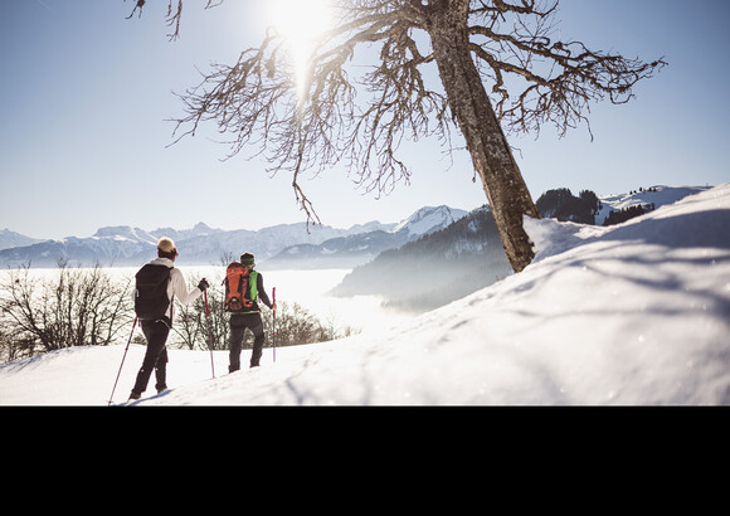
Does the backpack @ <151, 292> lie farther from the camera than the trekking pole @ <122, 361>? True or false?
False.
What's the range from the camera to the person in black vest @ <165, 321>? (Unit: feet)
11.7 ft.
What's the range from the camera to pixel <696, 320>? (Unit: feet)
4.4 ft.
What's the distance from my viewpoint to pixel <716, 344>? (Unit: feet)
4.2 ft.
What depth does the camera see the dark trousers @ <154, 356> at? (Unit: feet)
11.4 ft.
